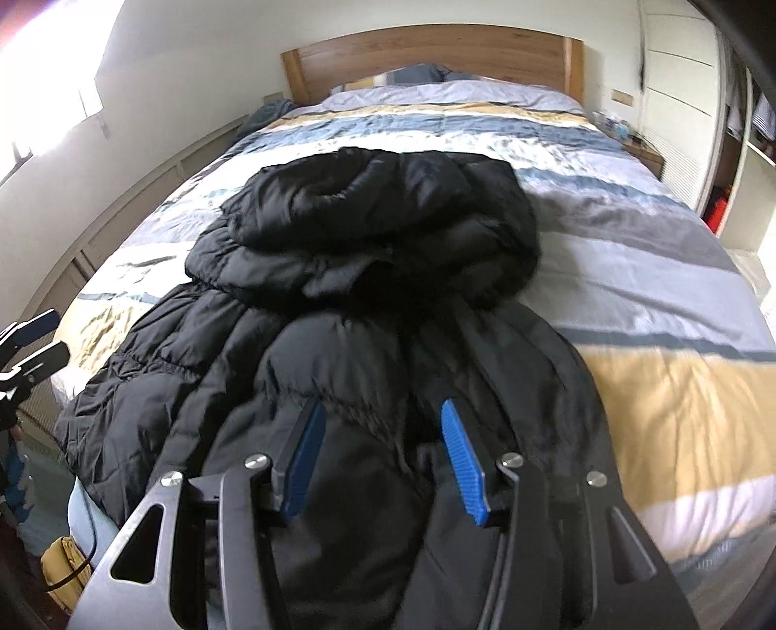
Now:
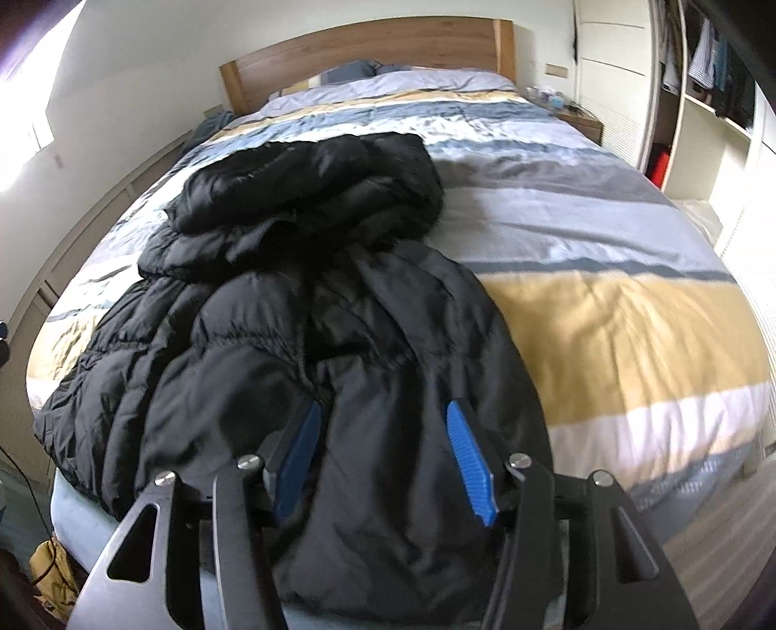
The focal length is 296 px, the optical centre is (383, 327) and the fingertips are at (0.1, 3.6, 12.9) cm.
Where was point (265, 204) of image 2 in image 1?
[356, 233]
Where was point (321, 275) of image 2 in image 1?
[417, 329]
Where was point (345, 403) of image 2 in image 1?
[450, 499]
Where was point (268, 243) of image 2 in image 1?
[360, 286]
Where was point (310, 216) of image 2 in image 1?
[404, 253]
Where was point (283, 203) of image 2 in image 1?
[376, 235]
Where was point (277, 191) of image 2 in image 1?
[370, 219]
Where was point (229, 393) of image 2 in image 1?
[316, 479]
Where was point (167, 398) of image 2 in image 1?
[229, 462]
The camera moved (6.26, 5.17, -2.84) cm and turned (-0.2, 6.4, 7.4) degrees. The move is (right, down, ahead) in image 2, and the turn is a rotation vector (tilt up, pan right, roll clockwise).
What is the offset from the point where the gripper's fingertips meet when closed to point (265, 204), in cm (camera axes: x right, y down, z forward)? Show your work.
Same point in image 1: (356, 233)
Lens distortion: too large to triangulate
Depth ≈ 27.8 cm
Right of the camera ≈ -12.6 cm
Down from the camera ≈ -13.1 cm
From the fingertips = (right, down, depth) - fingertips = (-12.6, -13.1, 27.8) - (0.1, 3.6, 12.9) = (-12.7, -16.7, 14.9) cm
If I closed now, would that point be between the fingertips? no
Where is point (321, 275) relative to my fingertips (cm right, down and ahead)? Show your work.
Same point in image 1: (417, 329)
Lens distortion: small
With the camera's turn undone = (417, 329) rotated by (0.2, -6.4, -7.4) degrees = (384, 326)
Disparity in x = 384 - 321 = 63 px
Pixels from centre = 384 - 383 = 1 px
Depth = (focal length · move right - pixels from centre · move ahead) / disparity = (296 · 6.26 - 1 · (-2.84)) / 63 = (1852.96 - (-2.84)) / 63 = 1855.8 / 63 = 29.5 cm
Right of the camera ≈ -6.3 cm
Down from the camera ≈ -5.3 cm
From the fingertips = (right, down, depth) - fingertips = (-6.3, -5.3, 29.5) - (0.1, 3.6, 12.9) = (-6.4, -8.9, 16.6) cm
If I closed now, would that point be between the fingertips? no
